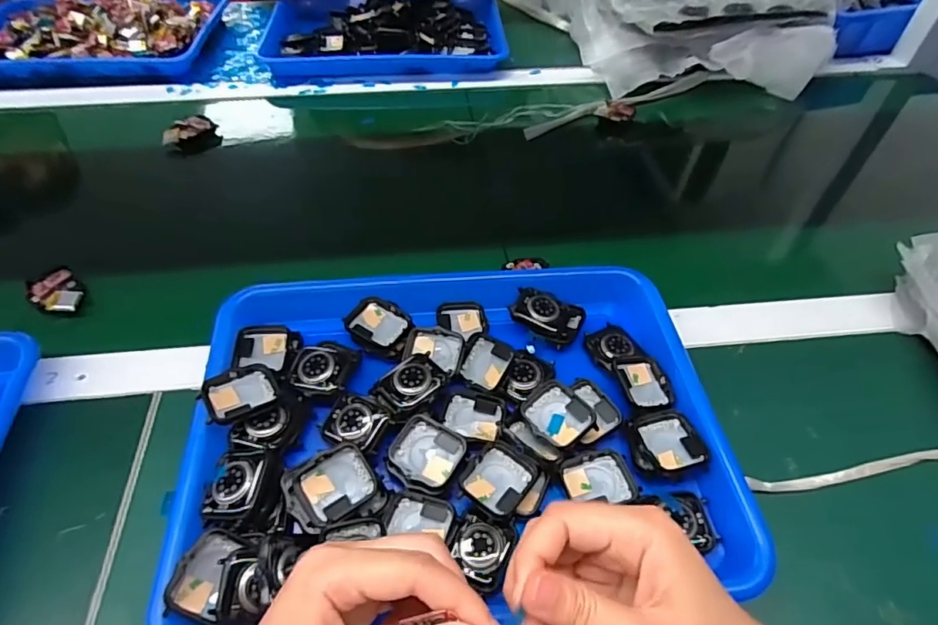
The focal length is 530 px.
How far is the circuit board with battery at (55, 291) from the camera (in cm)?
44.7
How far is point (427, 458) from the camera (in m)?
0.323
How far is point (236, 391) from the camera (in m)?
0.336
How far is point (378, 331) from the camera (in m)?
0.386
